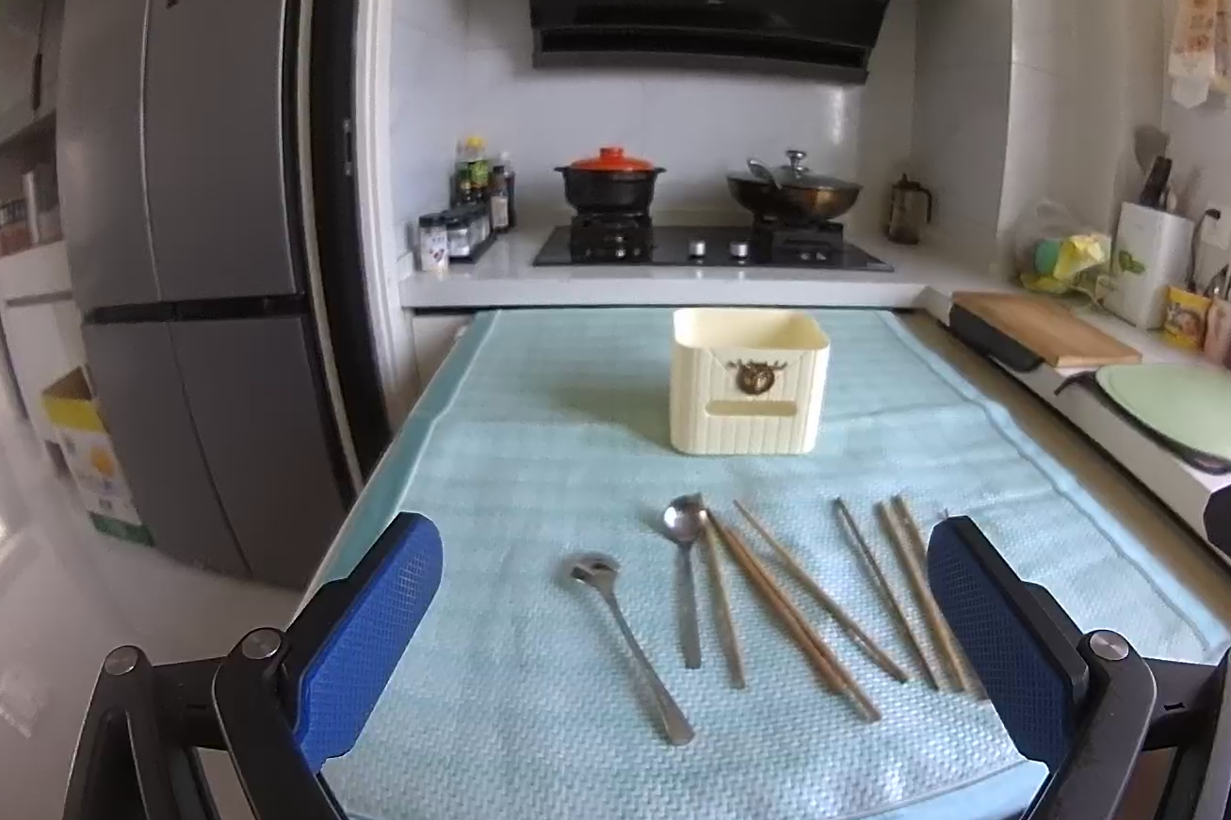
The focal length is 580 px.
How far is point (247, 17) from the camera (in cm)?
71.8
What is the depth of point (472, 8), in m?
1.314
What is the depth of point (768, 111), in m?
1.508
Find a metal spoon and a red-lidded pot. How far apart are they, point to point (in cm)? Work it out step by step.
Metal spoon: at (593, 570), depth ≈ 45.0 cm
Red-lidded pot: at (609, 179), depth ≈ 120.9 cm
Gap across the image ≈ 55.9 cm
Depth gap = 120.9 - 45.0 = 75.9 cm
Straight-line distance = √(gap across the image² + depth gap²) = √(55.9² + 75.9²) = 94.3 cm
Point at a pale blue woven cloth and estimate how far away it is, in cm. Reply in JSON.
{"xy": [510, 757], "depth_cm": 28.2}
